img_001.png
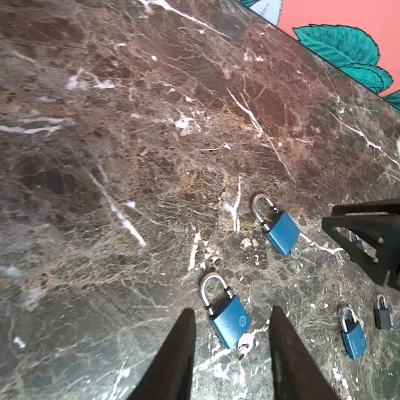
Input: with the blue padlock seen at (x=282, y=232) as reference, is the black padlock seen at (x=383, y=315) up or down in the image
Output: down
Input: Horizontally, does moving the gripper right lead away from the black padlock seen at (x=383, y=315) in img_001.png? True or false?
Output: false
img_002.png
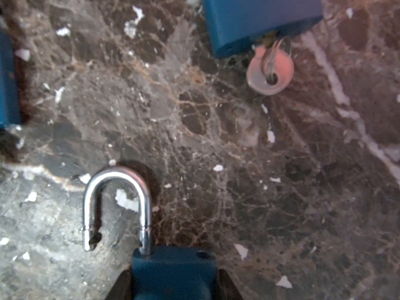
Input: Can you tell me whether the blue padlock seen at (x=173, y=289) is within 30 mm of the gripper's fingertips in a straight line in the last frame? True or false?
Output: true
